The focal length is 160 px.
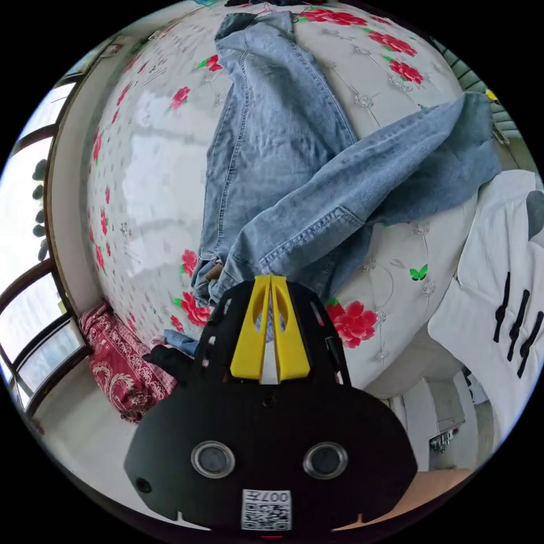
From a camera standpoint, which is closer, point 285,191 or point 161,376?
point 285,191

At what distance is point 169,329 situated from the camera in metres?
0.623

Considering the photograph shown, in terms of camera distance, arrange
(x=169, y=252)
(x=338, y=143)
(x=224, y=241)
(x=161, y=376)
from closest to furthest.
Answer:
(x=338, y=143) → (x=224, y=241) → (x=169, y=252) → (x=161, y=376)

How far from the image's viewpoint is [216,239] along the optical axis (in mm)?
306

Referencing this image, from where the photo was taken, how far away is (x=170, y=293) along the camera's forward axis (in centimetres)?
49.6

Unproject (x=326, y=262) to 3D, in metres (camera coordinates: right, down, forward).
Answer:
(0.085, -0.023, 0.253)

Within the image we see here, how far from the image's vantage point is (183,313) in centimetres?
51.2

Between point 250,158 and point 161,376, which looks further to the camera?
point 161,376

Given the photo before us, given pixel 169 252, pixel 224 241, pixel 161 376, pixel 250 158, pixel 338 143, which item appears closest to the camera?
pixel 338 143

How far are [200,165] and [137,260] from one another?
493 mm

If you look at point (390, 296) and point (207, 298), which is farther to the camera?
point (207, 298)

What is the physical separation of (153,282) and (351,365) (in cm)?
72.5

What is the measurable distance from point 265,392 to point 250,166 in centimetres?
31.0

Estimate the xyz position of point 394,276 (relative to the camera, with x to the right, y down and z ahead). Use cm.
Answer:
(22.6, 0.1, 25.1)

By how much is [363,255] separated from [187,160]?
1.396 ft

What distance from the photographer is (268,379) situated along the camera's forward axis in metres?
0.507

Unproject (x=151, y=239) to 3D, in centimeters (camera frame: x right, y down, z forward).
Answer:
(-40.8, -12.0, 42.5)

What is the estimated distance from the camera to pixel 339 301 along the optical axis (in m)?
0.307

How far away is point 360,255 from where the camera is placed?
0.236 metres

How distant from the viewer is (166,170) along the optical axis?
309 mm

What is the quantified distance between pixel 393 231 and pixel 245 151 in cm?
29.7

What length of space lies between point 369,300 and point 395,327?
0.106m

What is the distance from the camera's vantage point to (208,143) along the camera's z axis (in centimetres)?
25.4
